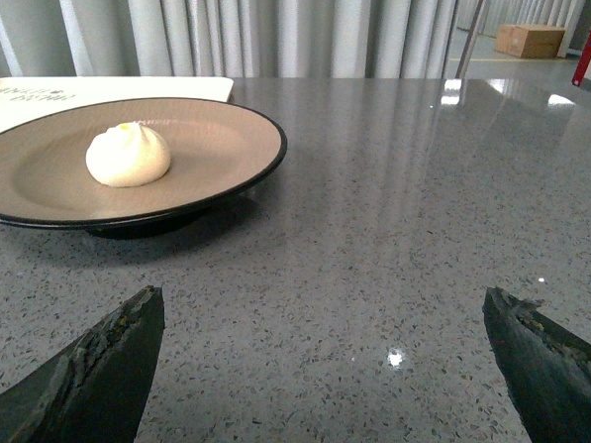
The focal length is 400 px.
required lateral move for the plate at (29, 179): Left
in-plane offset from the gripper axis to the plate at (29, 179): Left: 0.190 meters, down: 0.051 meters
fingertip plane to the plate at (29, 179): 0.176 meters
